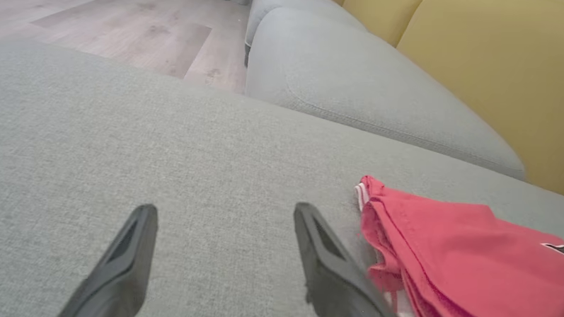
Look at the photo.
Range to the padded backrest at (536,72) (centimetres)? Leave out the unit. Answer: 92.1
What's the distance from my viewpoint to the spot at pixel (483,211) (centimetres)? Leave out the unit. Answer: 28.2
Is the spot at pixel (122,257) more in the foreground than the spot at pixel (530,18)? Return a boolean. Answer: True
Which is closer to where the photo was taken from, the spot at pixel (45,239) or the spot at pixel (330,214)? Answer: spot at pixel (45,239)
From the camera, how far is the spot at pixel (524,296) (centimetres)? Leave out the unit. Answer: 21.8
